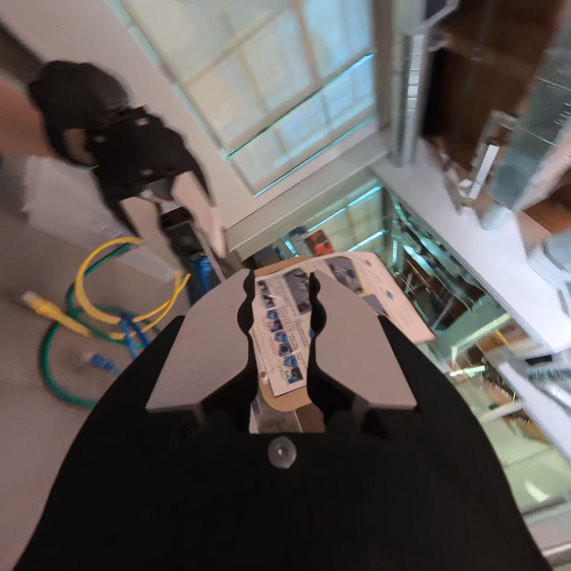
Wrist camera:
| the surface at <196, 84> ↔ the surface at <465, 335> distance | 5.71m. |
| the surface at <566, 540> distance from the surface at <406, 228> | 4.17m. |
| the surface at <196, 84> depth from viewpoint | 2.37m. |
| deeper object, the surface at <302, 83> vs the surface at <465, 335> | The surface at <465, 335>. |
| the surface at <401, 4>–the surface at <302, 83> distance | 1.09m. |
